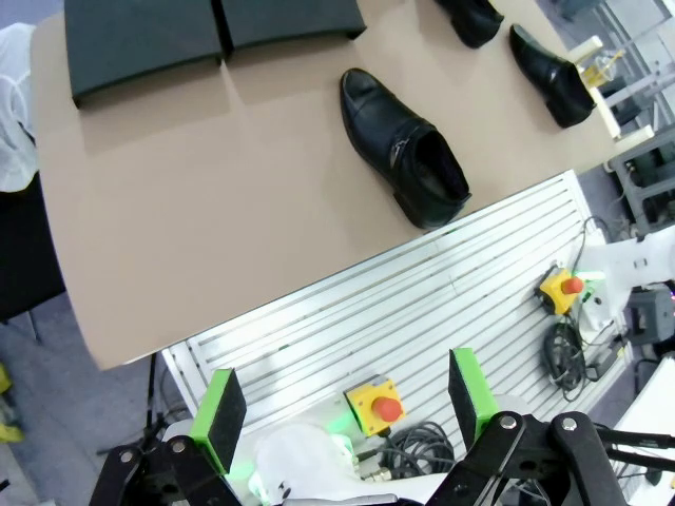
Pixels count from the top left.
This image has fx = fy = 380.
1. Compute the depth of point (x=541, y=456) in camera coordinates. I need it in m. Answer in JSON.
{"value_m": 0.083}
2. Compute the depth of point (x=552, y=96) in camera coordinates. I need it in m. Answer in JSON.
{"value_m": 0.683}
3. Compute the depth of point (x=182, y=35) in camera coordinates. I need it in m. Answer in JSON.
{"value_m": 0.422}
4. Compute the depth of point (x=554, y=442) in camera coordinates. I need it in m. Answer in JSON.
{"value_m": 0.085}
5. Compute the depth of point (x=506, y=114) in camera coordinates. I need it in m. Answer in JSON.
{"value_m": 0.667}
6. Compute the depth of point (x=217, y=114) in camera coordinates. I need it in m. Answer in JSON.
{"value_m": 0.497}
